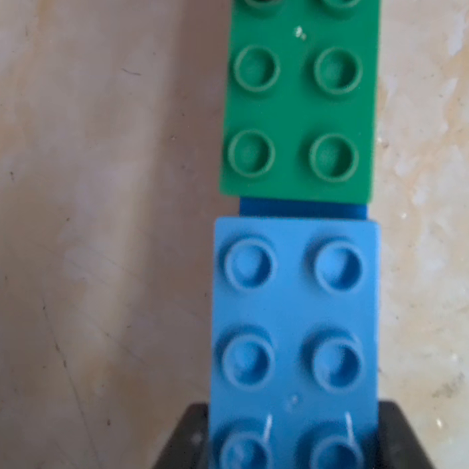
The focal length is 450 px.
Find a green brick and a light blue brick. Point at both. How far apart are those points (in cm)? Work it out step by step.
Green brick: at (299, 89), depth ≈ 8.5 cm
Light blue brick: at (294, 318), depth ≈ 7.9 cm
Gap in the image plane ≈ 3.8 cm
Depth gap = 8.5 - 7.9 = 0.6 cm
Distance = √(gap in the image plane² + depth gap²) = √(3.8² + 0.6²) = 3.8 cm
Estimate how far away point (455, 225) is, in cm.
16.2
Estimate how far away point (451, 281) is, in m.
0.16
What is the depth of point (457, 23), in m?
0.17
